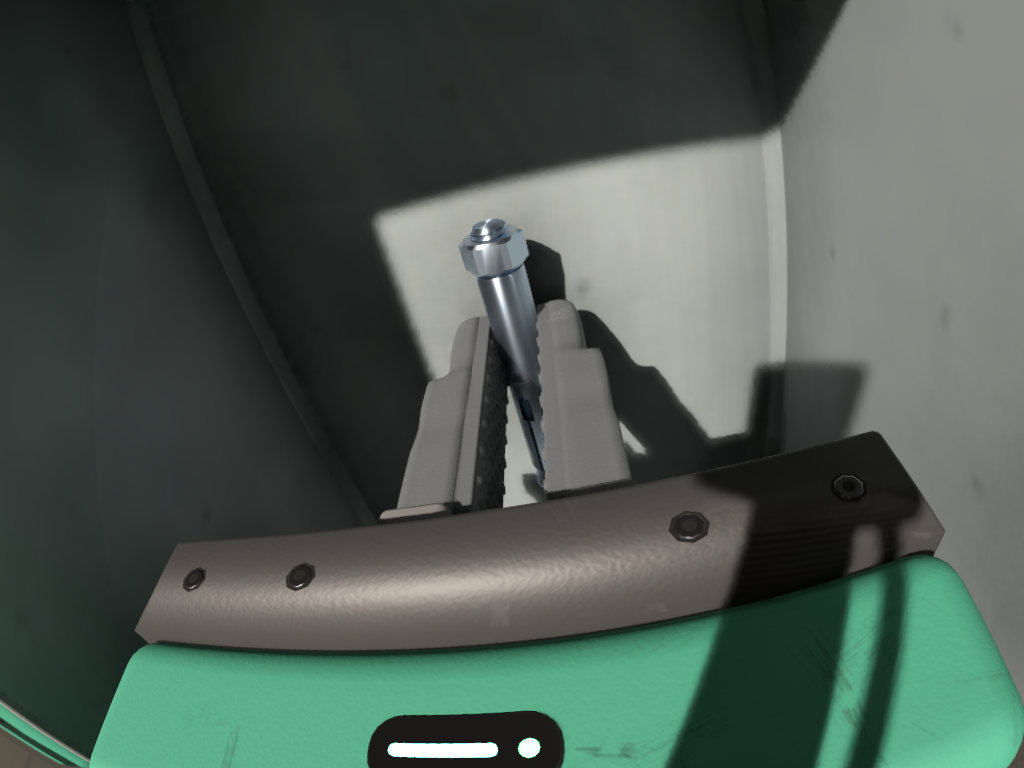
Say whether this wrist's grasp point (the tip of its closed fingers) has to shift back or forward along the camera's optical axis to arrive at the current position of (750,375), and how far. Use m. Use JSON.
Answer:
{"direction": "forward", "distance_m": 0.020}

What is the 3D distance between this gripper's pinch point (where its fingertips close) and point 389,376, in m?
0.05

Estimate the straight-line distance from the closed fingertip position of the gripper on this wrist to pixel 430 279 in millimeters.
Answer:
33

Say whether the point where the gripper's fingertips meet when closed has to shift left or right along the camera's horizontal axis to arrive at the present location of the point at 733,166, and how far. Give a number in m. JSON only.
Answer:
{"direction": "right", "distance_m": 0.059}

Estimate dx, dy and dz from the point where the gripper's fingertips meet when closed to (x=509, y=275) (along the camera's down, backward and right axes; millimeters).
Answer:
(-14, 24, -4)

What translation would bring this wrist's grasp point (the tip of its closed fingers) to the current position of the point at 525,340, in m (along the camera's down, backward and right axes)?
(0.002, 0.014, 0.001)

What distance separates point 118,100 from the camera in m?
0.10

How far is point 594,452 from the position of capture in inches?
3.56

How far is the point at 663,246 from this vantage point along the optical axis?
0.15m

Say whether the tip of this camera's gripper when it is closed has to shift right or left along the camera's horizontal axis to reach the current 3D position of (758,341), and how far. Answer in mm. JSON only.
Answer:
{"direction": "right", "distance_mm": 79}

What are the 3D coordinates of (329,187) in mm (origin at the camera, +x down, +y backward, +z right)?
(-56, -138, -52)

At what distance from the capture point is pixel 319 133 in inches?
5.09

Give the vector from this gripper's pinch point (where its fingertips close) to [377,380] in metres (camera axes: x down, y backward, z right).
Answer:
(0.012, -0.023, -0.048)

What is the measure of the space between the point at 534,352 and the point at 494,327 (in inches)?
0.50

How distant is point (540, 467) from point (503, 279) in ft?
0.21

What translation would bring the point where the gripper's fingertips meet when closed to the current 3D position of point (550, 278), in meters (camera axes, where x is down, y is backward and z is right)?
(-0.018, -0.002, 0.008)

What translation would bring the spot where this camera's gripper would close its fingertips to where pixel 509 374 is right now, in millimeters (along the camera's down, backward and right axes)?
(10, 6, -4)

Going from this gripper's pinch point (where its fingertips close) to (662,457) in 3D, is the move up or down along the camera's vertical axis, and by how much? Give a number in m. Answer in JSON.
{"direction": "down", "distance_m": 0.040}

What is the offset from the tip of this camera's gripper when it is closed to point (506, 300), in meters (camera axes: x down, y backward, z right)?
(-0.008, 0.021, -0.004)
